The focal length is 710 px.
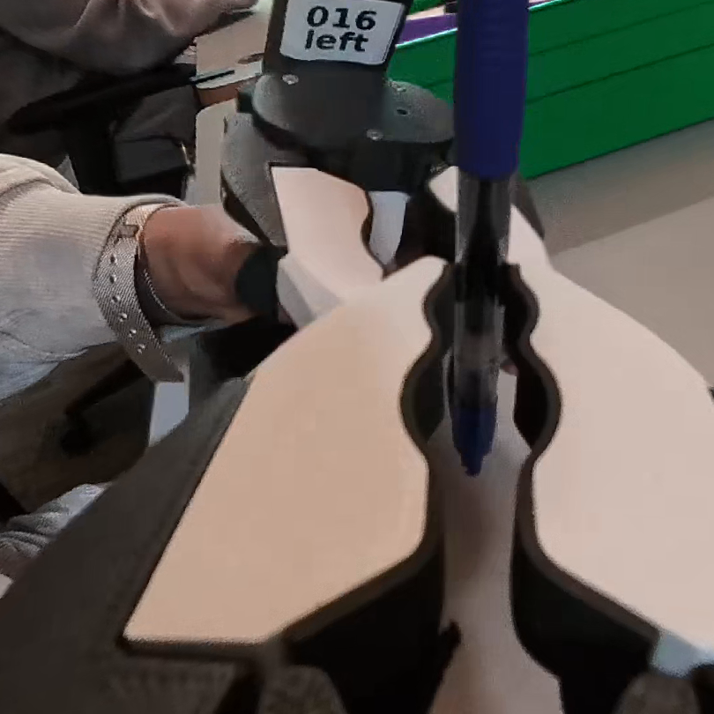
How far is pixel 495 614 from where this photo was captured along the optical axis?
0.707ft

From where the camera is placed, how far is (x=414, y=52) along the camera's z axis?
0.35 metres

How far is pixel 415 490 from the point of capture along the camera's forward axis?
8.1cm

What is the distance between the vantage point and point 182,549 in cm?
7.9

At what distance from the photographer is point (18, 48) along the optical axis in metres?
0.95

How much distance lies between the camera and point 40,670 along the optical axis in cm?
7.0

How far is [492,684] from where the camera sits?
0.20 metres
